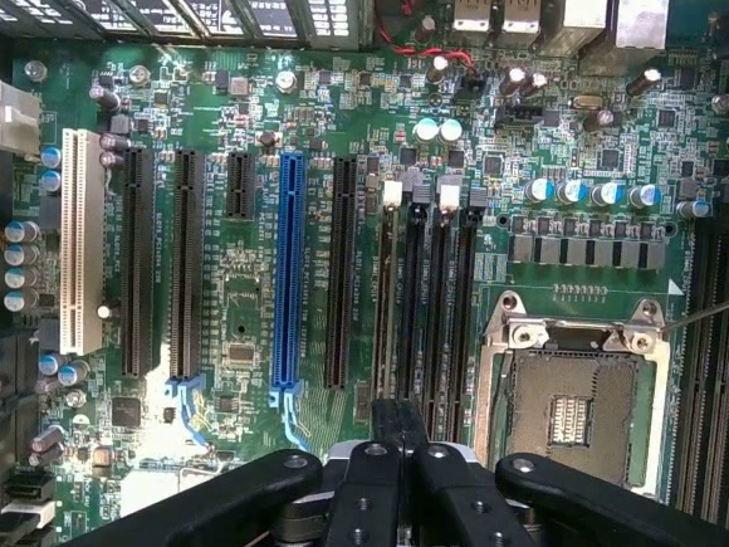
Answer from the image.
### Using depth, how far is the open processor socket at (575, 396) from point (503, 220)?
Point (503, 220) lies at a distance from the open processor socket at (575, 396) of about 0.077 metres.

